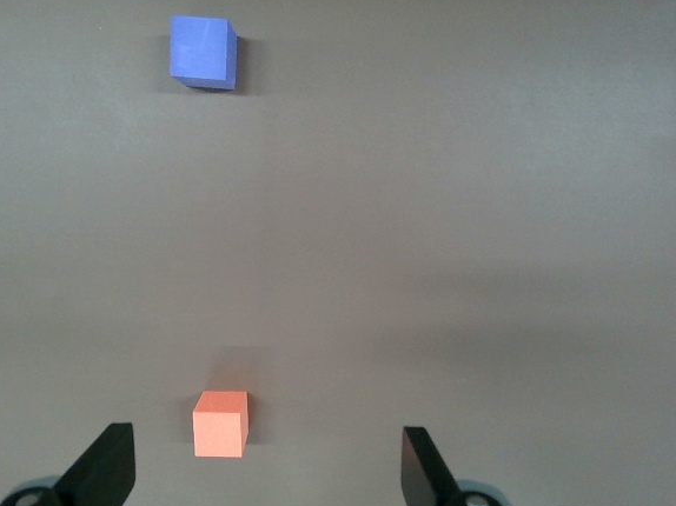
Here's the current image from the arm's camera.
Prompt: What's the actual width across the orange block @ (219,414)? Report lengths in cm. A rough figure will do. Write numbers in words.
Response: seven centimetres

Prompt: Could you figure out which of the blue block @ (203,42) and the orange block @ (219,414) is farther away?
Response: the orange block

